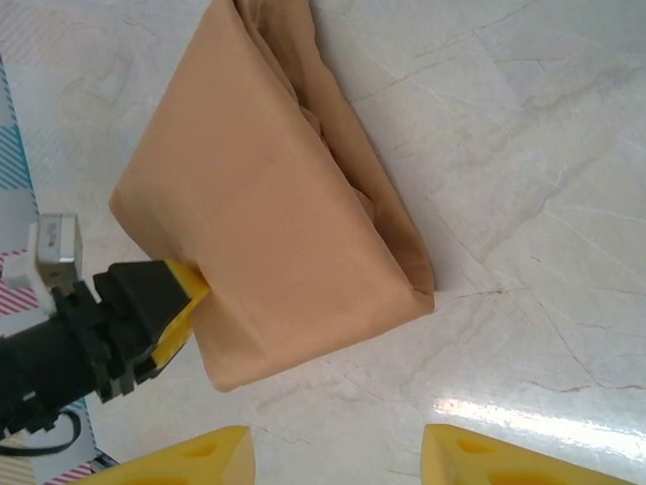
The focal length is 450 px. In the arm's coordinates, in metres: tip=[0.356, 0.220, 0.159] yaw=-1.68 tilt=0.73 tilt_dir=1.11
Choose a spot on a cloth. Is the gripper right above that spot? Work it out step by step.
Cloth: pixel (256, 183)
Going straight down, the gripper lands at: (544, 297)
Error right in the image ≈ -0.143 m
Error up in the image ≈ 0.050 m
Image right, in the arm's axes = (cos(yaw), sin(yaw)) = (cos(-1.68), sin(-1.68)) = (-0.109, -0.994)
Image up, in the arm's axes = (-sin(yaw), cos(yaw)) = (0.994, -0.109)
Move = error right × image right + error up × image up = -0.143 × (-0.109, -0.994) + 0.050 × (0.994, -0.109) = (0.065, 0.137) m
Goal = tip + move = (0.356, 0.220) + (0.065, 0.137) = (0.421, 0.357) m
Length of the move = √(0.065² + 0.137²) = 0.152 m
Lined up (within 0.02 m)? 0.152 ≥ 0.02, so no
